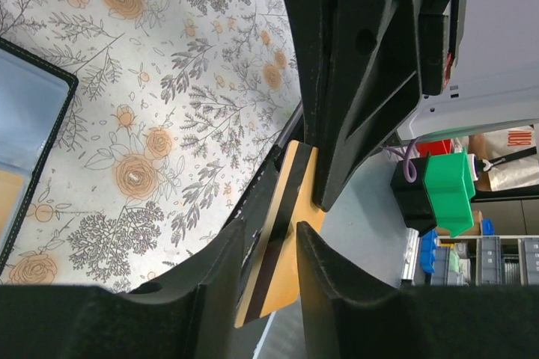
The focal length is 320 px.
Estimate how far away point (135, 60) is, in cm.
30.2
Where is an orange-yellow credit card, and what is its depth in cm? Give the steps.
Location: (272, 291)
Opposite edges: (263, 316), (316, 149)
Size in pixels = √((316 - 263)² + (316 - 149)²) = 175 px
Actual size ≈ 8.3 cm
Depth = focal length · actual size / size in pixels = 320 · 8.3 / 175 = 15.2 cm
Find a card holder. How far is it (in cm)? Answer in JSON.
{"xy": [14, 90], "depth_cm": 21.8}
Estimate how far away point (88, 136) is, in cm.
26.2
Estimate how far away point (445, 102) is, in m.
0.368
